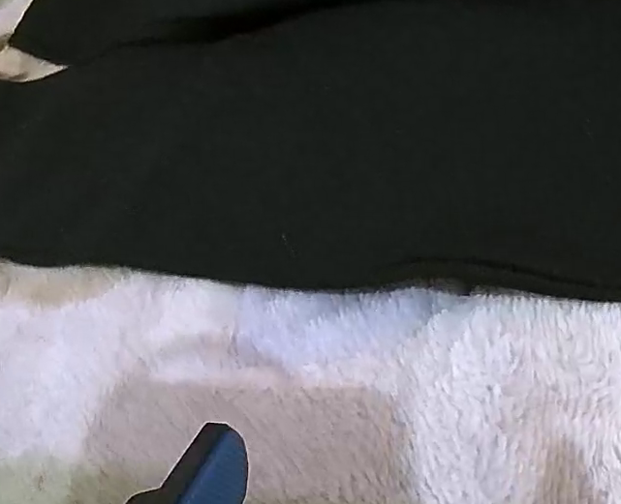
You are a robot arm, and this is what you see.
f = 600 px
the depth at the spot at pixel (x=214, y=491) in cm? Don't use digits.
ten centimetres
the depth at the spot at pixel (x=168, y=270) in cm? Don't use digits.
twenty-two centimetres
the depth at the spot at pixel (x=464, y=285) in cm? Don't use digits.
nineteen centimetres
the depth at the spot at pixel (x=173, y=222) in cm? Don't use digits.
twenty-three centimetres
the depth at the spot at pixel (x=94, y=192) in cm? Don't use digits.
twenty-six centimetres
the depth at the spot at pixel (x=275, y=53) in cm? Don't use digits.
twenty-nine centimetres
